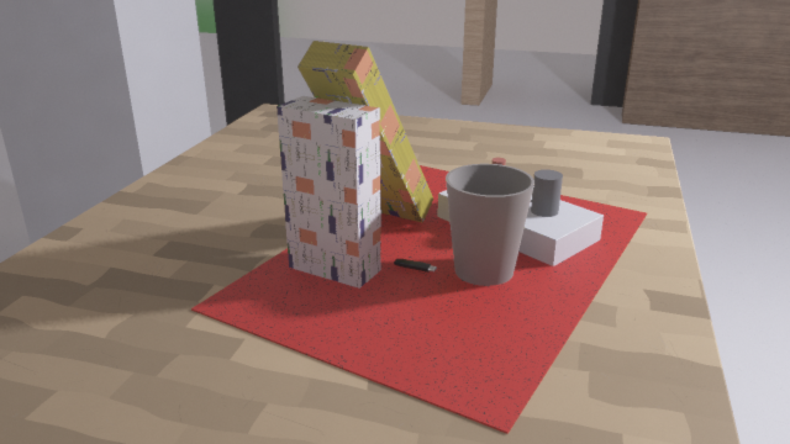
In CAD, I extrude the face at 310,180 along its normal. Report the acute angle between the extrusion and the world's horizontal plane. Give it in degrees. 0
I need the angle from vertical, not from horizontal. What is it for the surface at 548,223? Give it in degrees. 90
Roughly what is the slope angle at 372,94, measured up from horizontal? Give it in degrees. 90
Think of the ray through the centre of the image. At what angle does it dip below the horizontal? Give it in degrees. 26
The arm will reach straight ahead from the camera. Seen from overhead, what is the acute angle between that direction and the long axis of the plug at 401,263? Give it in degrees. 68
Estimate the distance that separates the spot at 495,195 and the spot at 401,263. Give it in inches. 5
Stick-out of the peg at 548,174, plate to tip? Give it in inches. 2
